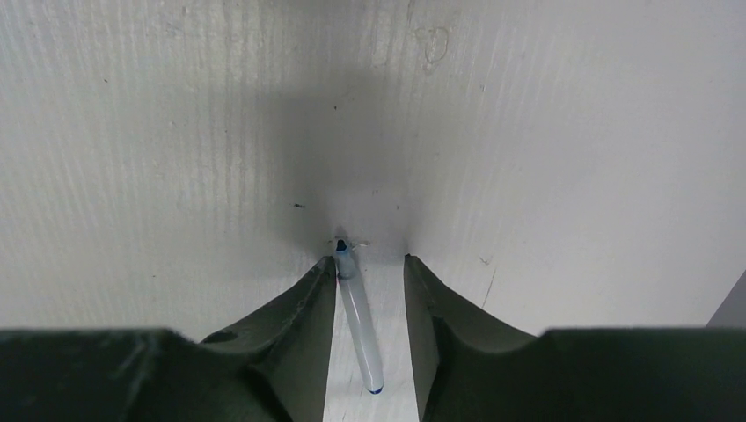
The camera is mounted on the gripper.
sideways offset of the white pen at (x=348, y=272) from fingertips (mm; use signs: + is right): -9
